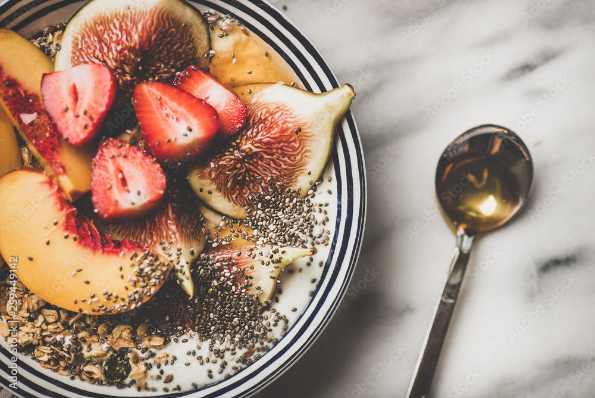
Operator: Estimate the distance from the camera to the sliced strawberry at pixel (174, 122).
[1] 51.0 centimeters
[2] 13.7 centimeters
[3] 98.3 centimeters
[4] 26.4 centimeters
Robot: 2
Operator: Give me the range from the camera to pixel (510, 156).
[1] 15.8 centimeters
[2] 8.1 centimeters
Robot: 1
Operator: Which is nearer to the camera, would you say: pixel (456, 181) or pixel (67, 109)?
[1] pixel (67, 109)
[2] pixel (456, 181)
Robot: 1
Operator: Please tell me the depth of the sliced fig at pixel (271, 146) as seen from the camera.
[1] 22.5 centimeters
[2] 14.9 centimeters
Robot: 2
Operator: Say the depth of pixel (232, 221).
[1] 7.0 centimeters
[2] 1.5 centimeters
[3] 15.2 centimeters
[4] 3.2 centimeters
Robot: 3
Operator: Taking depth into account, what's the distance between pixel (232, 221) and the sliced fig at pixel (271, 146)?
[1] 2.7 centimeters
[2] 1.7 centimeters
[3] 1.0 centimeters
[4] 4.4 centimeters
Robot: 1
